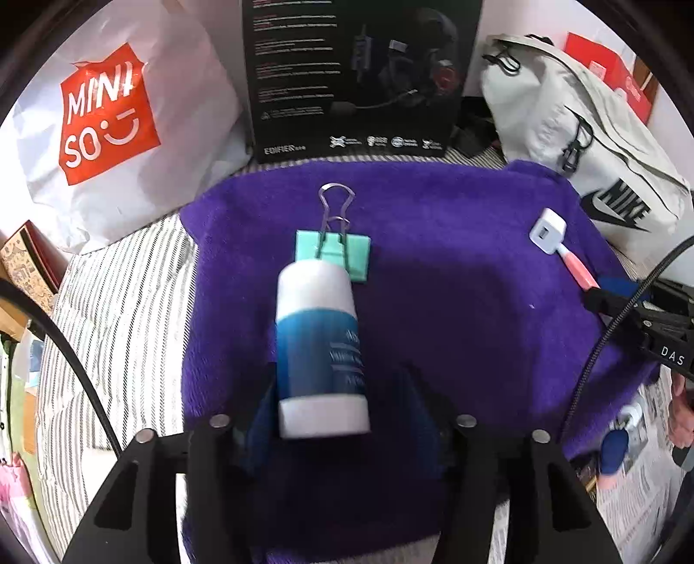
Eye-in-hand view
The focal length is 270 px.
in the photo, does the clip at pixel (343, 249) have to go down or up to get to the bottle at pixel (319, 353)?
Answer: Down.
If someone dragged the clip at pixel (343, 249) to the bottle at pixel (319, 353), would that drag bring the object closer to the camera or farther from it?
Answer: Closer.
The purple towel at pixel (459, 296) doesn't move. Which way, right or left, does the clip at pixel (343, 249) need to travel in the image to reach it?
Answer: Right.
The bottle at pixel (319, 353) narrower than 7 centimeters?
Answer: Yes.
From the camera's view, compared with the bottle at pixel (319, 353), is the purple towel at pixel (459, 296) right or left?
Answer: Right.
